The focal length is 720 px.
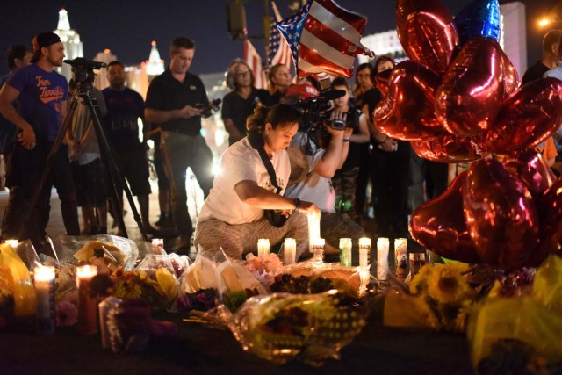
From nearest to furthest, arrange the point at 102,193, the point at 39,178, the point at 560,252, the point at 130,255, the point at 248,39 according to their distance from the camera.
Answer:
1. the point at 560,252
2. the point at 130,255
3. the point at 39,178
4. the point at 102,193
5. the point at 248,39

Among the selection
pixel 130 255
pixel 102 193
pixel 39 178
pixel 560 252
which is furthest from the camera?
pixel 102 193

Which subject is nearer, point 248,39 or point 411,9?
point 411,9

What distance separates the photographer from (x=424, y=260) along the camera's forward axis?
13.2 feet

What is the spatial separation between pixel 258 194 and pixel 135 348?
1596 mm

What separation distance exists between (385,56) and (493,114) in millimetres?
3438

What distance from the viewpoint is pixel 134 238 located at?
651 cm

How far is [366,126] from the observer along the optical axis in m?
6.64

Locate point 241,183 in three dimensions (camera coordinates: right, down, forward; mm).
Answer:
(-244, -27, 4367)

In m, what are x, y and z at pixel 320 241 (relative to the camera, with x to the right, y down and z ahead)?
(0.23, 0.32, 4.27)

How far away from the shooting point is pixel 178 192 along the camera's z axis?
605 cm

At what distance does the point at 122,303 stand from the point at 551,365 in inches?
67.1

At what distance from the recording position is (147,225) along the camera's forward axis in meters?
6.77

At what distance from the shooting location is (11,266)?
3457 millimetres

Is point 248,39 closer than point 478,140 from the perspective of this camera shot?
No

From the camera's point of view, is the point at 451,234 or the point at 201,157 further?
the point at 201,157

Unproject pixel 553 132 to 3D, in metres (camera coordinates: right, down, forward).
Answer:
(1.21, -0.25, 3.18)

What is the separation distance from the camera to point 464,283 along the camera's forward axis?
3152 millimetres

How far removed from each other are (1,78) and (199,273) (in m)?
3.46

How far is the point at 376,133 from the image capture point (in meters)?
6.62

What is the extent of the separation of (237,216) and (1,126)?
8.70 feet

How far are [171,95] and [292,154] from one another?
5.38ft

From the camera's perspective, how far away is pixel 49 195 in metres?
5.95
